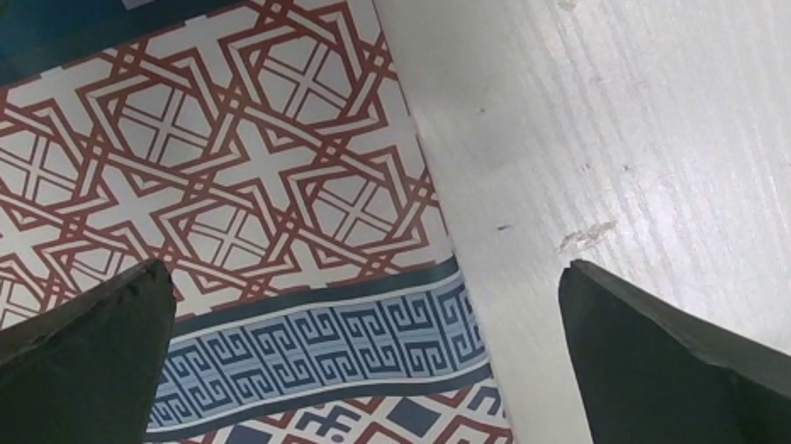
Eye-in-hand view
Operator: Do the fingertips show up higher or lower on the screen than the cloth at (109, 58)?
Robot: lower
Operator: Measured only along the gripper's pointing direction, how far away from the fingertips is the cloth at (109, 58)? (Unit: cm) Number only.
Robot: 4.3
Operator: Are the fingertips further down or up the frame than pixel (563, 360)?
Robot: up
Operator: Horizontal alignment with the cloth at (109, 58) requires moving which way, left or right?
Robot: left
